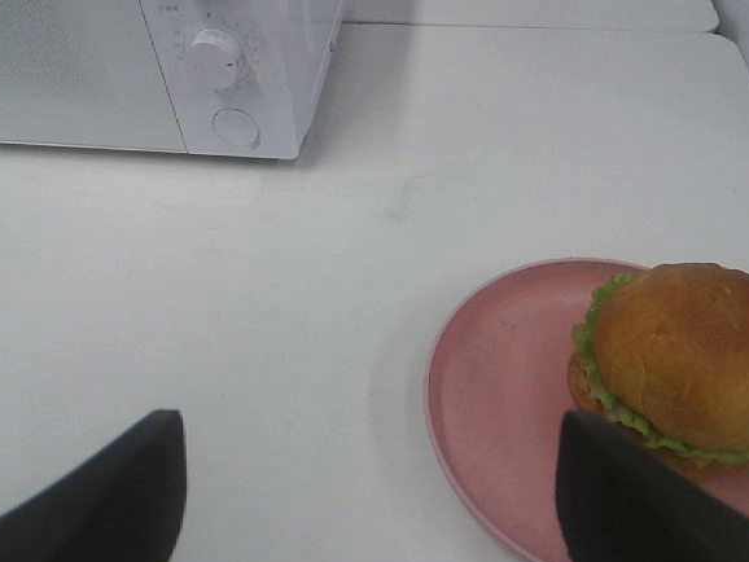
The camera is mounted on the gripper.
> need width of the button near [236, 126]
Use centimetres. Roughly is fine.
4cm.
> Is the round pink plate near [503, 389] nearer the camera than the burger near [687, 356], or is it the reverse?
The burger.
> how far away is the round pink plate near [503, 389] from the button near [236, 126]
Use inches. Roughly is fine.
11in.
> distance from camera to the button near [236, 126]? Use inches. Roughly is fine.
20in.
